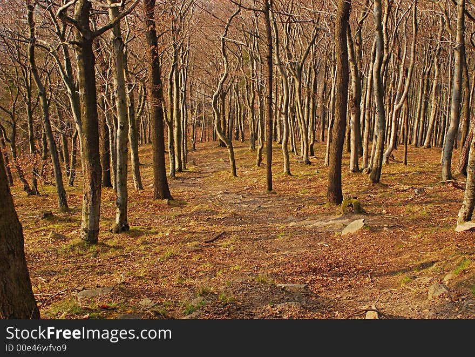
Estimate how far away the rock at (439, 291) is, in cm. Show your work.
Edges: (428, 298), (448, 289)
True size ≈ 34.5 cm
Size in pixels = √((448 − 428)² + (298 − 289)²) = 22 px
Focal length ≈ 340 px
Depth = focal length × true size ÷ size in pixels = 340 × 34.5 ÷ 22 = 533.2 cm
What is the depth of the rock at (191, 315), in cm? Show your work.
Edges: (181, 318), (203, 311)
True size ≈ 34.1 cm
Size in pixels = √((203 − 181)² + (318 − 311)²) = 23 px
Depth = focal length × true size ÷ size in pixels = 340 × 34.1 ÷ 23 = 504.1 cm
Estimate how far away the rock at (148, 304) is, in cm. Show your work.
Edges: (138, 303), (156, 303)
True size ≈ 28.3 cm
Size in pixels = 156 − 138 = 18 px
Depth = focal length × true size ÷ size in pixels = 340 × 28.3 ÷ 18 = 534.6 cm
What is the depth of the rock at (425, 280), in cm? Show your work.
Edges: (415, 279), (432, 279)
True size ≈ 30.0 cm
Size in pixels = 432 − 415 = 17 px
Depth = focal length × true size ÷ size in pixels = 340 × 30.0 ÷ 17 = 600.0 cm
